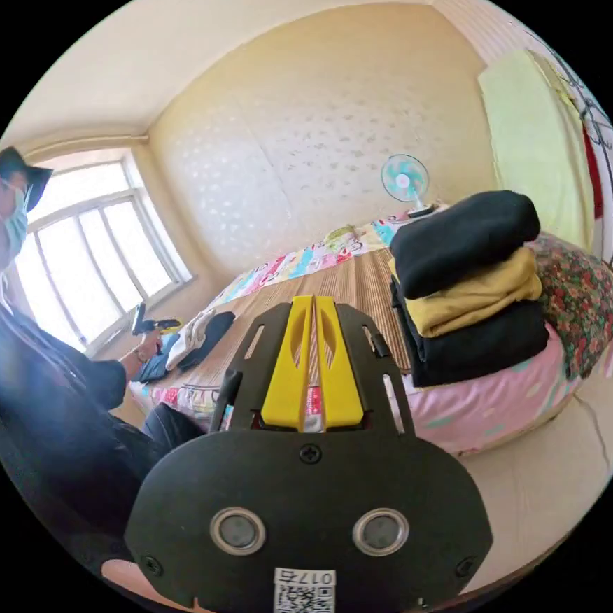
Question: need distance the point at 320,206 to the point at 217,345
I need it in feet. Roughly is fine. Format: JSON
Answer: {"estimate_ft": 6}

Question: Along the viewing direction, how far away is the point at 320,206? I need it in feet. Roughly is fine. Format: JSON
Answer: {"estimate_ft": 7}

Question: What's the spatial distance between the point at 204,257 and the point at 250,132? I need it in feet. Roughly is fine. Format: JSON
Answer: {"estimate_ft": 6}

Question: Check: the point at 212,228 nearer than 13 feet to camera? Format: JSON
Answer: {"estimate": true}

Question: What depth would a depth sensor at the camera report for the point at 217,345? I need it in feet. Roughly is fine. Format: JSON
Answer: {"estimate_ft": 4}

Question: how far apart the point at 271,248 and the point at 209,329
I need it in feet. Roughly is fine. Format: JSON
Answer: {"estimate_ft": 5}

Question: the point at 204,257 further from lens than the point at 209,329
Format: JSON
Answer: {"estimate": true}

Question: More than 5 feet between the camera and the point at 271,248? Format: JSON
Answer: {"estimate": true}

